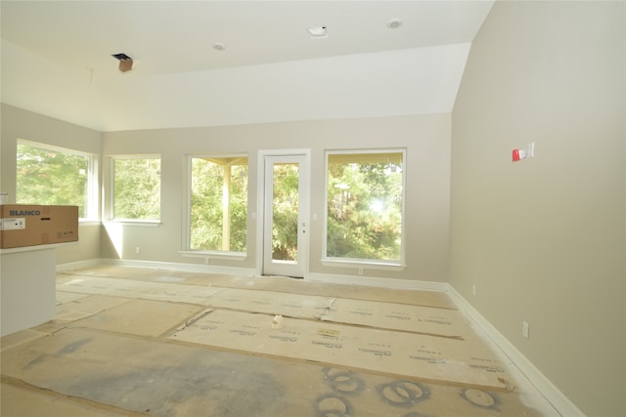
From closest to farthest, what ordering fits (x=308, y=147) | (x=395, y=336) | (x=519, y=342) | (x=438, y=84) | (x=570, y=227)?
(x=570, y=227)
(x=519, y=342)
(x=395, y=336)
(x=438, y=84)
(x=308, y=147)

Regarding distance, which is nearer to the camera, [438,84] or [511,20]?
[511,20]

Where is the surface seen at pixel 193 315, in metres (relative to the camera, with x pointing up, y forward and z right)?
(-1.20, 2.88, -1.33)

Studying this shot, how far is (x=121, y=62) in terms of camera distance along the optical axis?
3.63 metres

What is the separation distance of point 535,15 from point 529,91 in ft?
1.80

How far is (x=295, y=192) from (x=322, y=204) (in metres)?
0.54

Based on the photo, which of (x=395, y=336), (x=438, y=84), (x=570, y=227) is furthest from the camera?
(x=438, y=84)

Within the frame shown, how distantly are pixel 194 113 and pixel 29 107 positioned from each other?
7.73ft

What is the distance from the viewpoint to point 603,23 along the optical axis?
1.35 m

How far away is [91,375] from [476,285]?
358 centimetres

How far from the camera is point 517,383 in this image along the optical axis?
1831 millimetres

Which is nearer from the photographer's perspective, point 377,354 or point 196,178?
point 377,354

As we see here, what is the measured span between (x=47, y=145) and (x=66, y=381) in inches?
175

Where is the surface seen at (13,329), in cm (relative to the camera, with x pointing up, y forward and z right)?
(-112, 239, -277)

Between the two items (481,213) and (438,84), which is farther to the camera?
(438,84)

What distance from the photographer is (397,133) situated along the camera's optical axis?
407cm

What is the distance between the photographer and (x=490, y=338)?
2467 millimetres

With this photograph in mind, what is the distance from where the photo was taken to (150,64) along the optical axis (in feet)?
12.5

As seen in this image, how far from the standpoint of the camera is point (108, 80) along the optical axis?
4355mm

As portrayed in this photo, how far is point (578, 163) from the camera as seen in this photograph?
1502mm

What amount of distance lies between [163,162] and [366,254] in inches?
165

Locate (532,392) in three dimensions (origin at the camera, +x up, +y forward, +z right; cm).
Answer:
(-124, 174, 148)

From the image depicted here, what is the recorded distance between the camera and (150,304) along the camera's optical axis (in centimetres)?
320
